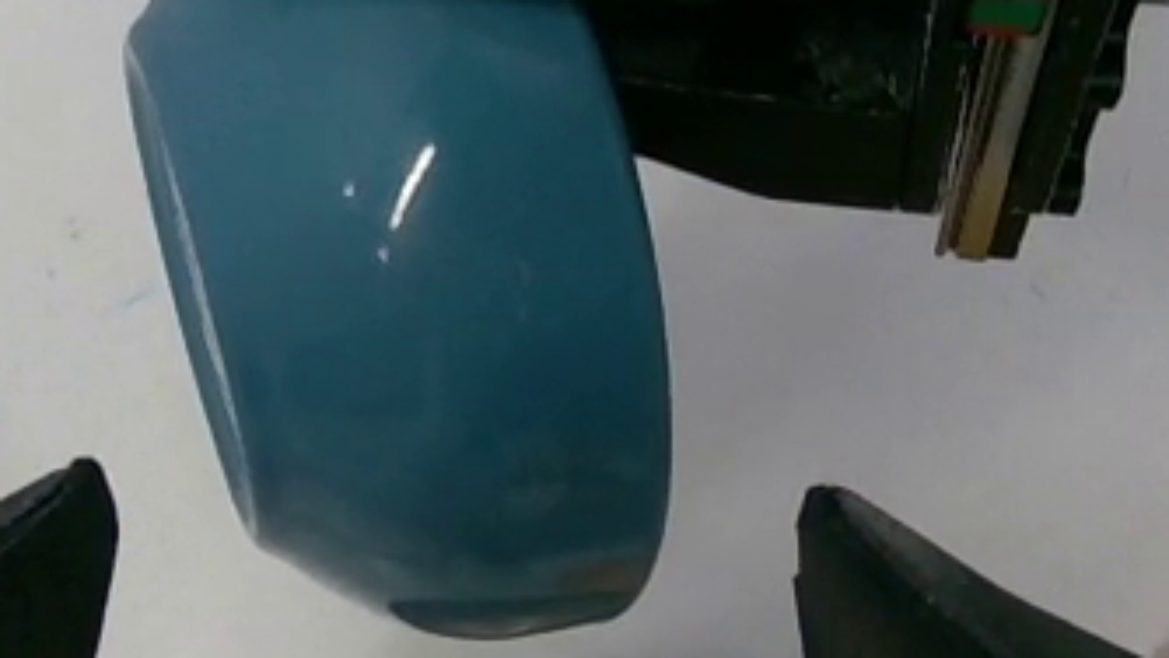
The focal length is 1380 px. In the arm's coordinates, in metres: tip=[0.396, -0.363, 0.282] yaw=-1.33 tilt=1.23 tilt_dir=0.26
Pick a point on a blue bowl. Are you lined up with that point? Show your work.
Blue bowl: at (407, 306)
Going straight down, the gripper lands at: (451, 512)
Offset right in the picture ≈ -0.004 m
Offset up in the picture ≈ 0.017 m
Picture right, in the arm's axes = (cos(yaw), sin(yaw)) = (cos(-1.33), sin(-1.33)) = (0.238, -0.971)
Picture up, in the arm's axes = (-sin(yaw), cos(yaw)) = (0.971, 0.238)
Move = offset right × picture right + offset up × picture up = -0.004 × (0.238, -0.971) + 0.017 × (0.971, 0.238) = (0.016, 0.008) m
Goal = tip + move = (0.396, -0.363) + (0.016, 0.008) = (0.412, -0.355) m
Length of the move = √(0.016² + 0.008²) = 0.018 m
Lined up (within 0.02 m)? 0.018 < 0.02, so yes
